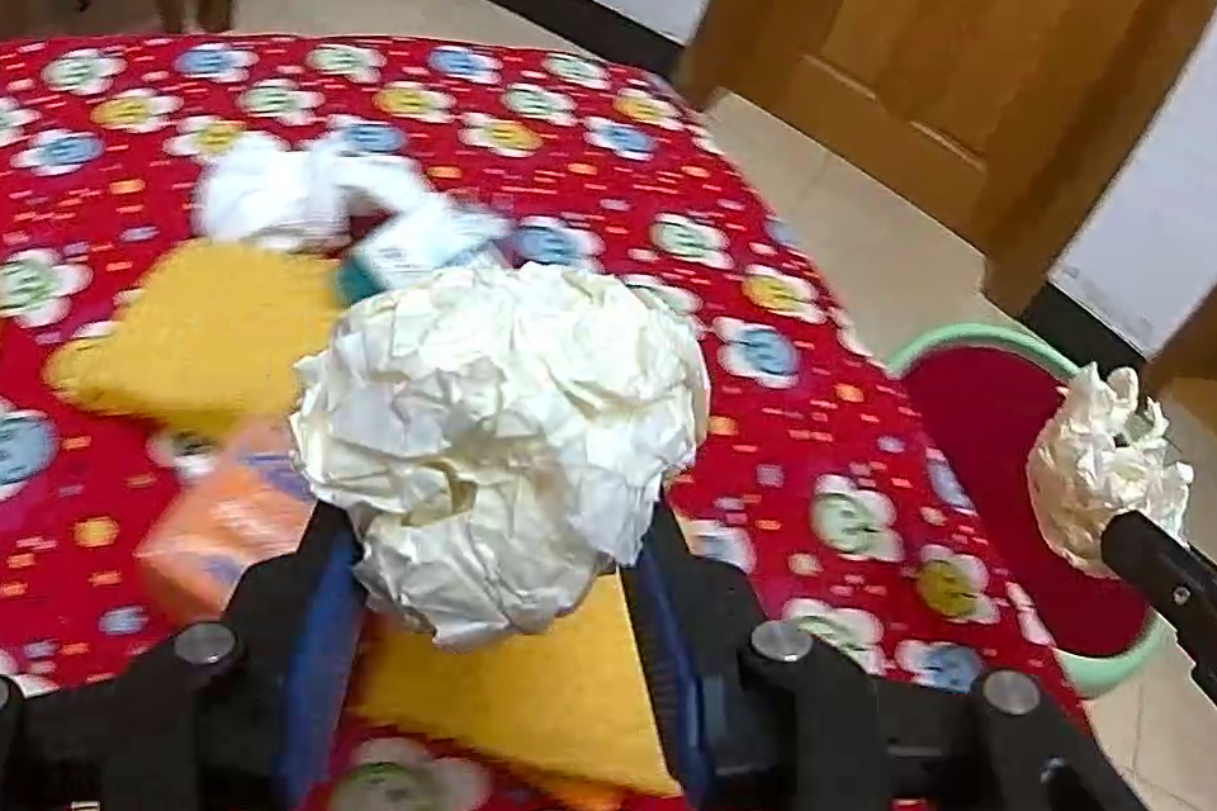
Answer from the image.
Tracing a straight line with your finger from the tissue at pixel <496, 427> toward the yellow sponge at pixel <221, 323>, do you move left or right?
left
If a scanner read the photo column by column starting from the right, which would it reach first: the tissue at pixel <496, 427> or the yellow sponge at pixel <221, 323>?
the tissue
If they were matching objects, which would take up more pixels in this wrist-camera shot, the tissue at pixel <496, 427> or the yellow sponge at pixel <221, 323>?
the tissue
